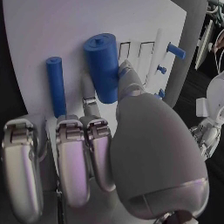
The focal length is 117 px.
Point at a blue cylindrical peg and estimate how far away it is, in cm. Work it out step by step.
Pixel: (101, 67)
Endpoints: (89, 72), (118, 66)
Span in pixels = √((118 - 89)² + (72 - 66)²) = 30 px
Actual span ≈ 3.1 cm
Depth = focal length × actual span / span in pixels = 117 × 3.1 / 30 = 12.1 cm
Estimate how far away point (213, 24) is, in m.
1.21
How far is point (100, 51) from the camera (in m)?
0.10
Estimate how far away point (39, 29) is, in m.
0.07
